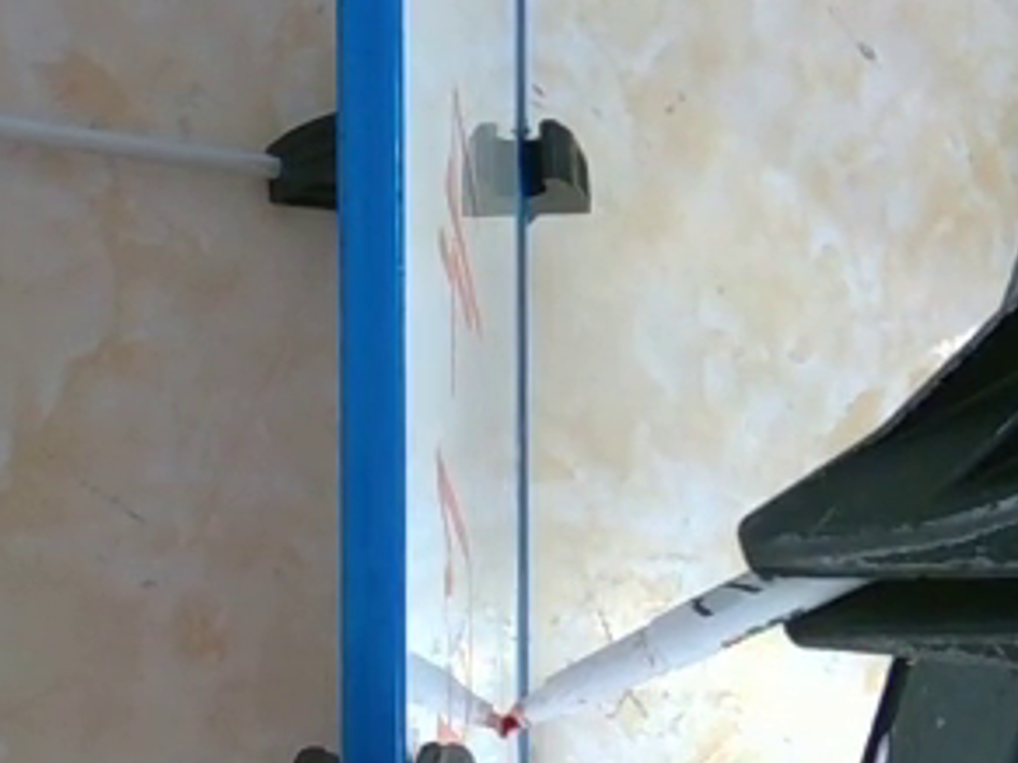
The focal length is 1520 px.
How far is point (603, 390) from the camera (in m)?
0.383
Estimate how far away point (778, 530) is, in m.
0.244
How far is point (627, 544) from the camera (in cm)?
38.9
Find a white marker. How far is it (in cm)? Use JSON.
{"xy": [729, 614], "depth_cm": 25.1}
